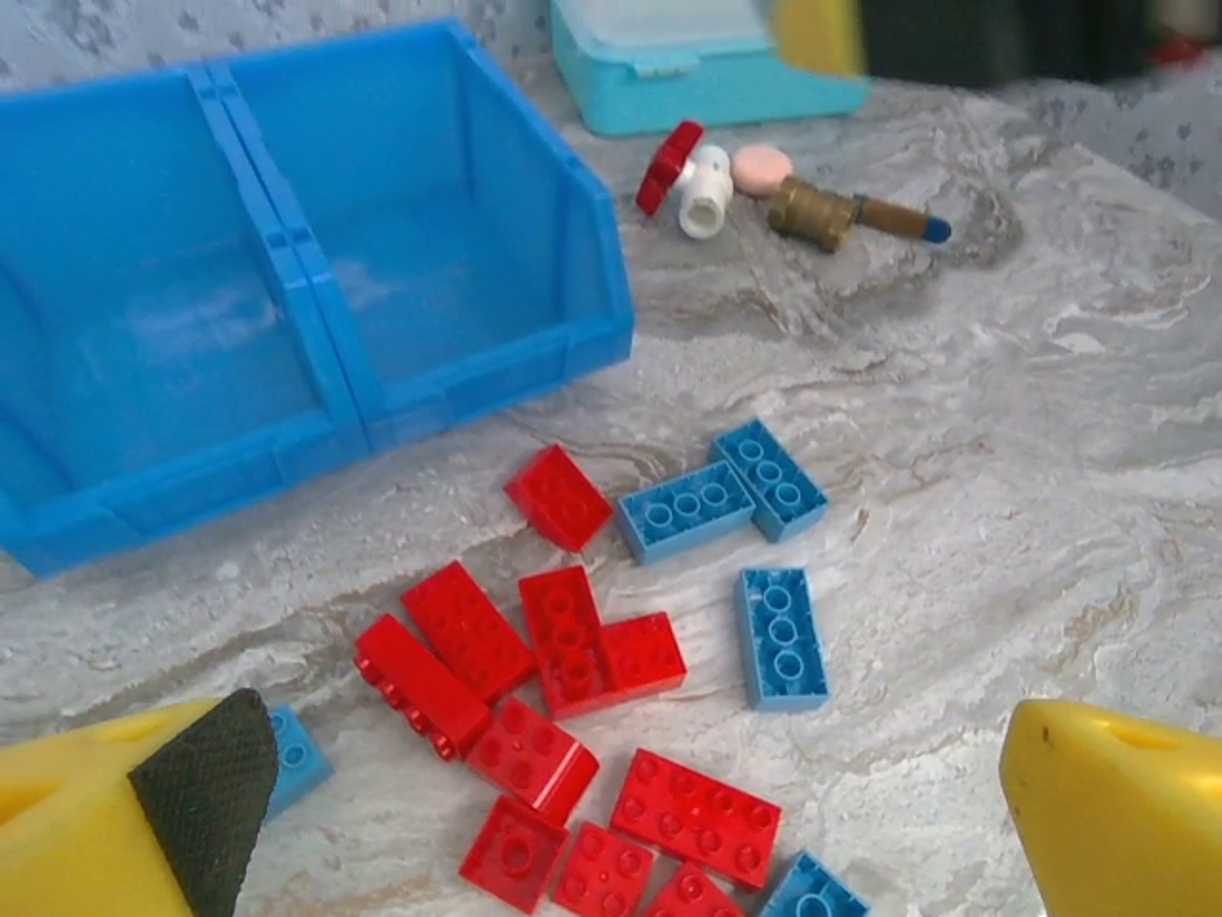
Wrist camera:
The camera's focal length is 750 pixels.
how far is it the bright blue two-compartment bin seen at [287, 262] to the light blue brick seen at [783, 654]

That's roughly 28 centimeters.

